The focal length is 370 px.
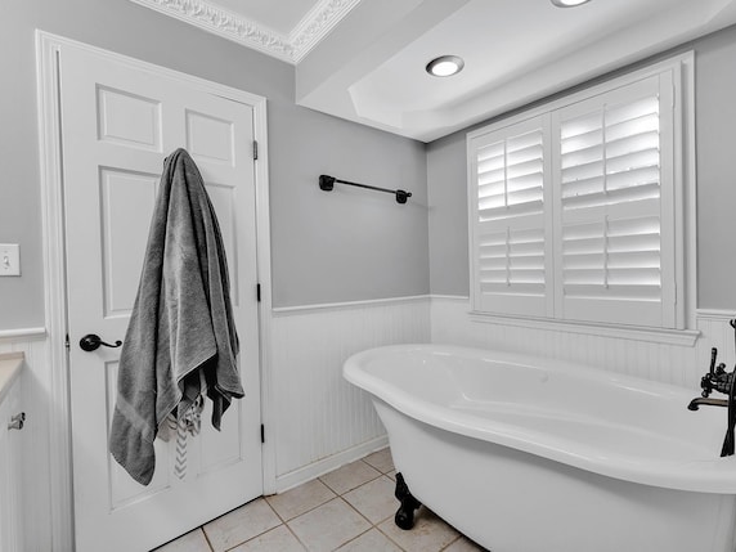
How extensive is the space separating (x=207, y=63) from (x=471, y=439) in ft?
6.70

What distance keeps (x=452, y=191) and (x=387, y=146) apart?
1.84 ft

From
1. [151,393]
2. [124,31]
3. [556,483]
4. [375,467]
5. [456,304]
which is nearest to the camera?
[556,483]

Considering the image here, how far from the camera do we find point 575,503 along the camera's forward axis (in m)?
1.11

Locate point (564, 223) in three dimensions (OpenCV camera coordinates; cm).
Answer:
(107, -29, 197)

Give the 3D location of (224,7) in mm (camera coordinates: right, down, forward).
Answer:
(-682, -1287, 1793)

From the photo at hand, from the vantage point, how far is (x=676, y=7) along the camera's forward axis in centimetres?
149

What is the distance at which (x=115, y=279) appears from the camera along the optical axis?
1562 mm

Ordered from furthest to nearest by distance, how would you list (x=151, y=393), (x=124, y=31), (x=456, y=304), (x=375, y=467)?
(x=456, y=304) → (x=375, y=467) → (x=124, y=31) → (x=151, y=393)

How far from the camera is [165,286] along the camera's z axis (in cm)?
142

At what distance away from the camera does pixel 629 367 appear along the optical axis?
1786 millimetres

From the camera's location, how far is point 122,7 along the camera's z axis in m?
1.61

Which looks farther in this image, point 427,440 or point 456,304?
point 456,304

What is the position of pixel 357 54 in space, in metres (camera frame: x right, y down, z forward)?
(-0.05, -0.99, 1.65)

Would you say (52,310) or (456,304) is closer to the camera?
(52,310)

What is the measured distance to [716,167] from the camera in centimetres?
151

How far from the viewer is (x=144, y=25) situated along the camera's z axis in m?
1.66

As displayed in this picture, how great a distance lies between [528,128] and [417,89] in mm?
704

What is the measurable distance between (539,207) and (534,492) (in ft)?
4.90

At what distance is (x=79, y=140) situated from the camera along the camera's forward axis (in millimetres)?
1489

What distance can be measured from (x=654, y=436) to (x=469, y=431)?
90cm

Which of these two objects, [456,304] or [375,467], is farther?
[456,304]

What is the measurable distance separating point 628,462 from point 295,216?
1796 mm
